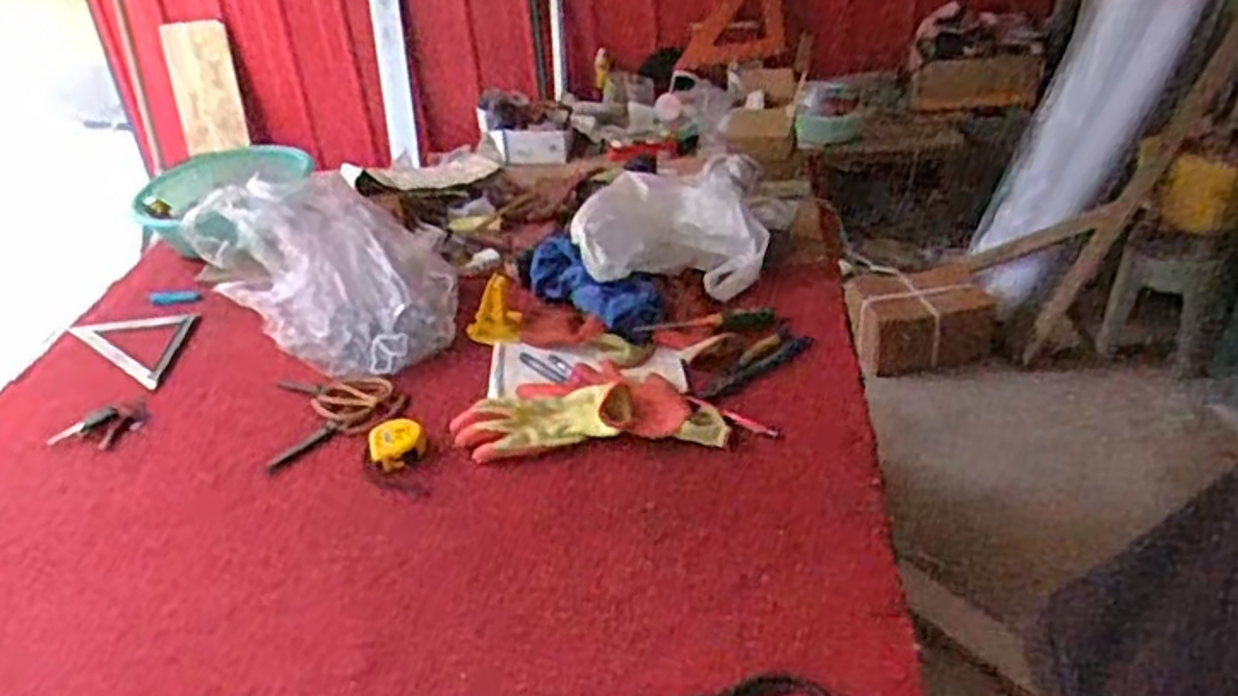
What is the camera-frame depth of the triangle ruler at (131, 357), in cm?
157.7
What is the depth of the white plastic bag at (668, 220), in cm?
150.9
